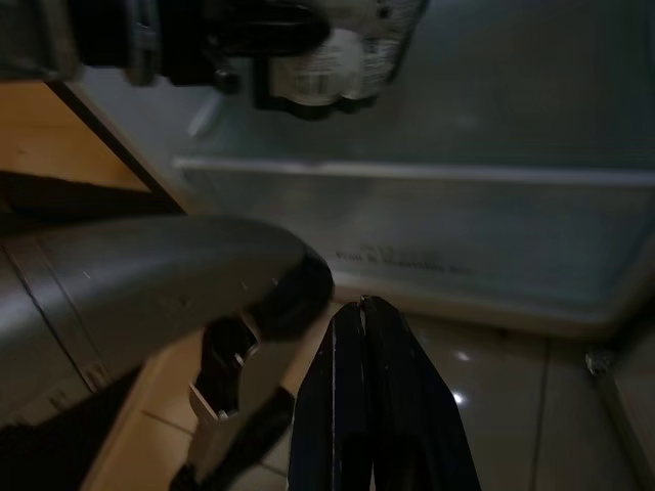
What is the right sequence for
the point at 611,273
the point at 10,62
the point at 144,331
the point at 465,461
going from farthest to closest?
the point at 611,273 > the point at 144,331 > the point at 10,62 > the point at 465,461

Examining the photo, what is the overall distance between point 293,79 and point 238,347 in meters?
0.210

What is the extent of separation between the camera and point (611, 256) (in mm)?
312

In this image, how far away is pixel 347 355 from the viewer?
8.2cm

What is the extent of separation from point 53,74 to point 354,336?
184 millimetres

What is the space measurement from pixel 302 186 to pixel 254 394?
192 mm

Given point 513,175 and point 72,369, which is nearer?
point 72,369

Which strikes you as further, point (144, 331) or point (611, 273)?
point (611, 273)

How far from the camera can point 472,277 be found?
0.398 m

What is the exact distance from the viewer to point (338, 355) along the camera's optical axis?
0.270 ft

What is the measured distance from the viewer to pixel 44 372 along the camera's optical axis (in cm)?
19.1

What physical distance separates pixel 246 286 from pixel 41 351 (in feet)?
0.432

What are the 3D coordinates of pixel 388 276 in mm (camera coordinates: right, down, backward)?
(67, 38, -438)

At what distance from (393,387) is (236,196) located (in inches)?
14.29

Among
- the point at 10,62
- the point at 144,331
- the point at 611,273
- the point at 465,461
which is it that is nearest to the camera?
the point at 465,461

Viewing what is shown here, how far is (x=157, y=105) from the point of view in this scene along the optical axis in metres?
0.379

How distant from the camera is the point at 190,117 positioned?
409mm

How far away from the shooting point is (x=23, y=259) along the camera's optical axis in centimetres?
19.7

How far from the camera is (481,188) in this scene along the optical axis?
29.8 cm

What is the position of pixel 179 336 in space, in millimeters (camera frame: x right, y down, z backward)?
(-93, 60, -259)

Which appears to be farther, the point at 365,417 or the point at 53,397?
the point at 53,397

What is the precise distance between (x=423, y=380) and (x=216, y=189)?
37.2 cm

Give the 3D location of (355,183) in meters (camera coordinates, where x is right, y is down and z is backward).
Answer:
(0.025, -0.048, -0.342)
